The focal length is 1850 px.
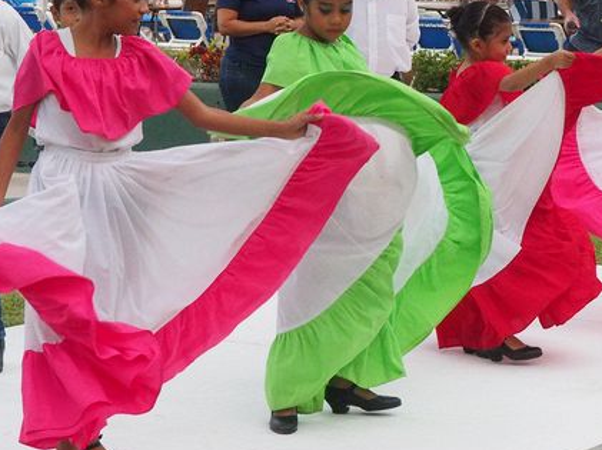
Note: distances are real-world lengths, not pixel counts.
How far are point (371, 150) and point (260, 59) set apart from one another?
137 inches

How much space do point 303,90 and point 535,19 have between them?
19.5m

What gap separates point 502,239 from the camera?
7259mm

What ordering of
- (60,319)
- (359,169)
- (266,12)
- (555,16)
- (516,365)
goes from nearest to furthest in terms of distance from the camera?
(60,319)
(359,169)
(516,365)
(266,12)
(555,16)

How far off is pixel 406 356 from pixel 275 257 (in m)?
1.68

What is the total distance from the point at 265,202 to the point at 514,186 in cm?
175

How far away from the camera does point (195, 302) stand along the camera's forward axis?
564 cm

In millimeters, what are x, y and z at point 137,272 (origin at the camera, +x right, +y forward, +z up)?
(-479, 5481, -138)

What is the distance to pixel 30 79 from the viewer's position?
5314 mm

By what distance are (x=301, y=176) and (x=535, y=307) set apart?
5.42 ft

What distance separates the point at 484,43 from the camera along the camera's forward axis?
23.2ft

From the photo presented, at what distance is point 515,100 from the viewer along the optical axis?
7.32 m

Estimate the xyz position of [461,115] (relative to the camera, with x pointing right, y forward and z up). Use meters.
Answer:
(0.64, 7.34, 0.44)

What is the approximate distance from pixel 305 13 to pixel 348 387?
130 cm

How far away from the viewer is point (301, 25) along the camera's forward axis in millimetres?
6582

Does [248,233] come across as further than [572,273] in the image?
No

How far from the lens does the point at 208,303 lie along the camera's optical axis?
18.6ft

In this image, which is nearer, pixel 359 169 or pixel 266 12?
pixel 359 169

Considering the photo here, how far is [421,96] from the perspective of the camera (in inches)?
248

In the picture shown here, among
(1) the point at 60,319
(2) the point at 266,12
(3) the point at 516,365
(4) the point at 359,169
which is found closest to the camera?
(1) the point at 60,319

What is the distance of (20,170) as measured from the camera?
50.2 feet

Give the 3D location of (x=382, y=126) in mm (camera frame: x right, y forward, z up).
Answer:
(280, 6362, 339)

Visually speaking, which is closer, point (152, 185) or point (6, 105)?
point (152, 185)
